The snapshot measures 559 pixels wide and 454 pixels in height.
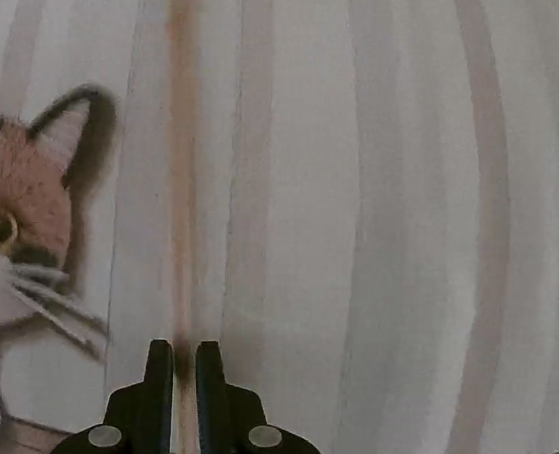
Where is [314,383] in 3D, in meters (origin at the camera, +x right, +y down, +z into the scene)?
(0.011, 0.042, 0.108)

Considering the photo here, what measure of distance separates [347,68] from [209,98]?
0.133ft

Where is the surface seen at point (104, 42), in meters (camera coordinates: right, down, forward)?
(-0.052, -0.059, 0.115)

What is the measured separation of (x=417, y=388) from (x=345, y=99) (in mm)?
82

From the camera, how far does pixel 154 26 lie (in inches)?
4.54

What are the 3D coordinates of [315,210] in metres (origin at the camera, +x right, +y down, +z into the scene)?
(0.010, -0.004, 0.111)

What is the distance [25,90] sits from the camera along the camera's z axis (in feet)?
0.374

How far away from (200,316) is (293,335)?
0.025 meters

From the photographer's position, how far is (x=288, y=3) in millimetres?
115

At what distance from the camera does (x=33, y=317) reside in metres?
0.110

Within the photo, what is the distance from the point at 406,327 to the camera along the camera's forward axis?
109mm

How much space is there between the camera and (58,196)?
11.2 cm

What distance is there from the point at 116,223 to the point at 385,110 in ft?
0.270

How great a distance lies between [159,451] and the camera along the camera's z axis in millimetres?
70

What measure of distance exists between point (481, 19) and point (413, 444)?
0.435ft

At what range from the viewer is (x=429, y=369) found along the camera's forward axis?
0.108 m

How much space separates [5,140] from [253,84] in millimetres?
81

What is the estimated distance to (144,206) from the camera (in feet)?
0.367
